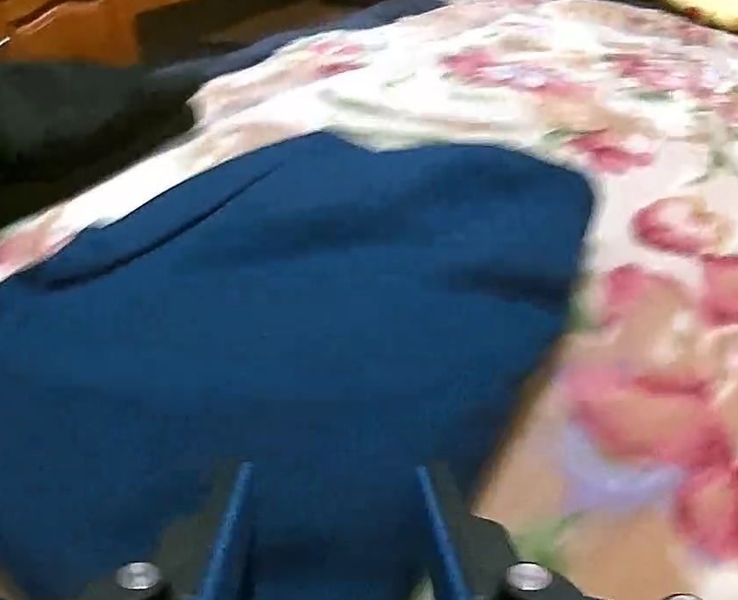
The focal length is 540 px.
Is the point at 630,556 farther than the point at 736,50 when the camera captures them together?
No

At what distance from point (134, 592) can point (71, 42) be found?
50.42 inches

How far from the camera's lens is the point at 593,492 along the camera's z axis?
16.7cm

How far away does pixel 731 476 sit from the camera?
16.6 centimetres

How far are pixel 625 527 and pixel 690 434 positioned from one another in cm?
5.3

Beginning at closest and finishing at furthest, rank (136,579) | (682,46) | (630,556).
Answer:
(136,579) → (630,556) → (682,46)

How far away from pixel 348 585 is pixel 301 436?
0.046 metres

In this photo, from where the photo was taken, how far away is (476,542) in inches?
3.38

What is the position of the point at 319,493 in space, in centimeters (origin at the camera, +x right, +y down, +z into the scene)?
(-1.3, 5.2, 14.6)

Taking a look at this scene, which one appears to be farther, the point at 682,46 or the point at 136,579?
the point at 682,46

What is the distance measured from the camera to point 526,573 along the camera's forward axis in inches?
2.94

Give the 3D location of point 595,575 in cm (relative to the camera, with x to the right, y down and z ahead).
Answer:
(6.9, 8.1, 14.3)

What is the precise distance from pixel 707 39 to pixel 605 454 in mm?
1410

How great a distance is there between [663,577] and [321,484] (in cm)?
11.0

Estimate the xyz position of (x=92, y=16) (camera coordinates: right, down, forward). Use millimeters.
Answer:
(-609, -655, 1036)

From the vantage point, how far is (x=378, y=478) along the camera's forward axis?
0.498 ft

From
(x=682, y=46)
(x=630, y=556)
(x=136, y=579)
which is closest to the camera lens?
(x=136, y=579)

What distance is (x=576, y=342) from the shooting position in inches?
8.81

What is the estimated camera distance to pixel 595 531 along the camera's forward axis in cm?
15.6

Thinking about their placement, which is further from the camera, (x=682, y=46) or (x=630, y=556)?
(x=682, y=46)

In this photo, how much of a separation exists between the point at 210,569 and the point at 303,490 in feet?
0.231

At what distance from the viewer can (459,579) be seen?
7.7cm

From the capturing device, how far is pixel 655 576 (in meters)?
0.140
